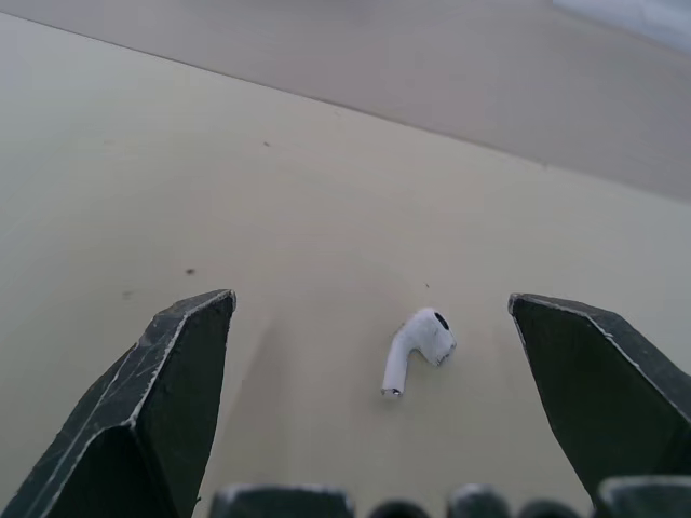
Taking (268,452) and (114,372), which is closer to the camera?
(114,372)

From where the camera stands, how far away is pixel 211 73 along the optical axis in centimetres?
21.6

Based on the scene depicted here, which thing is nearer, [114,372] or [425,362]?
[114,372]

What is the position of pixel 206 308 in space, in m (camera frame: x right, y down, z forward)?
(-0.027, 0.009, 0.082)

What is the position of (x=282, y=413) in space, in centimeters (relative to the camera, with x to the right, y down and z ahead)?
(-1.7, 4.1, 11.2)

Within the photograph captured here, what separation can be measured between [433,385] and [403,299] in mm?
30

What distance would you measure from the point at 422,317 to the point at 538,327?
49 mm

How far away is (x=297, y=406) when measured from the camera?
0.114 meters

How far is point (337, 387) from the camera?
119 millimetres

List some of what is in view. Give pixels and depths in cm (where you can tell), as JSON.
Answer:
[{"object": "counter", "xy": [216, 162]}, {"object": "white stemmed earbud", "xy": [417, 332], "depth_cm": 13.2}]

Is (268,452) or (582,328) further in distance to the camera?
(268,452)

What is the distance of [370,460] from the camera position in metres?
0.107

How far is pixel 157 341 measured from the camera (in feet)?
0.226

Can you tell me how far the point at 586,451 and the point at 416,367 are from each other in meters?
0.056

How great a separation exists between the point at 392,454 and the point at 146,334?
0.071 metres

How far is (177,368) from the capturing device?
68 millimetres

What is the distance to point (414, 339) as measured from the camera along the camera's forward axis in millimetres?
131

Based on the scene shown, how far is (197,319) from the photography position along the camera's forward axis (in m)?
0.077
